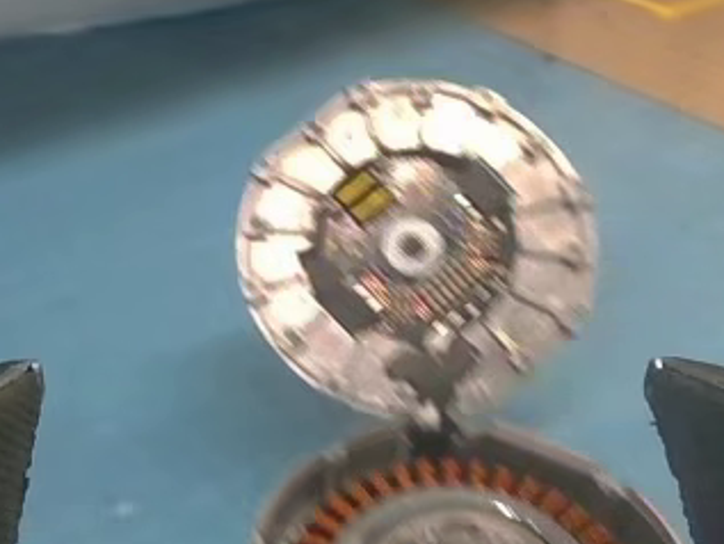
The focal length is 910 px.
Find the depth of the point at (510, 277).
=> 22.5 cm
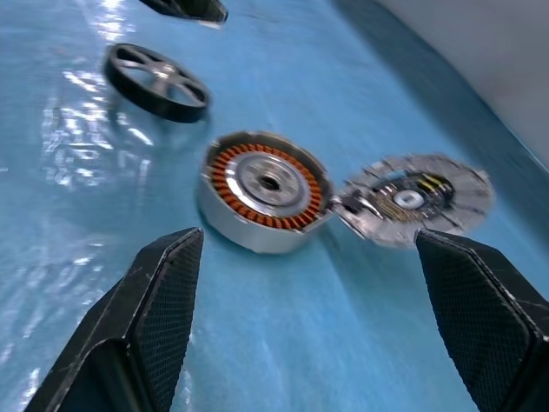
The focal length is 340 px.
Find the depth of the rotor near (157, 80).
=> 27.1 cm
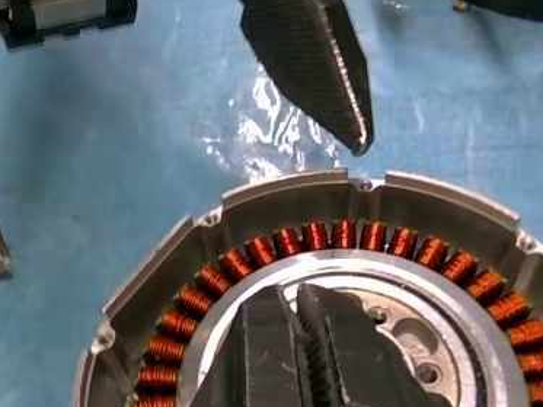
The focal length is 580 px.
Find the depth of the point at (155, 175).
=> 19.2 cm
